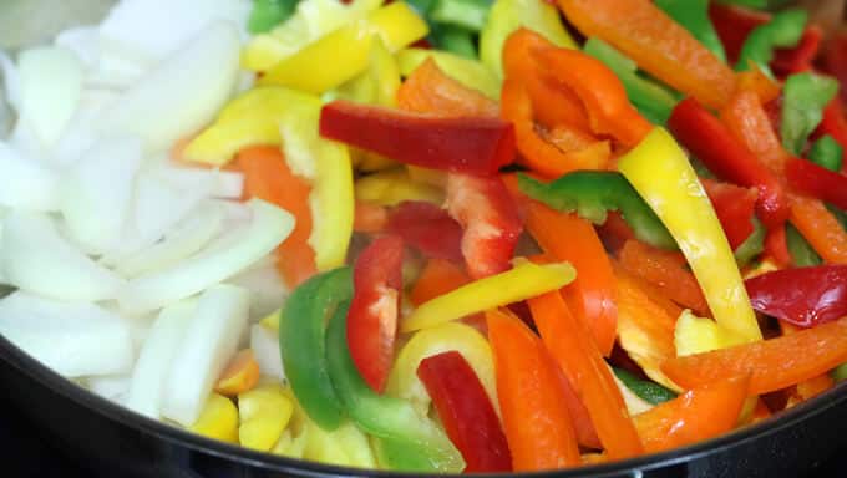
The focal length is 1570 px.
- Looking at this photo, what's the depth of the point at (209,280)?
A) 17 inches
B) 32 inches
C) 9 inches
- A
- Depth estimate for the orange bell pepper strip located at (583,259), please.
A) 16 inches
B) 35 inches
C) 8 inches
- A
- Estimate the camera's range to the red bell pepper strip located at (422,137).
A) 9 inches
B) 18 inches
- B
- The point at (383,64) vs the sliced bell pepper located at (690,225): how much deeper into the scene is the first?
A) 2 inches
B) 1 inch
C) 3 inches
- C
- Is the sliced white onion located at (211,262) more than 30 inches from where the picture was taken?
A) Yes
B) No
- B
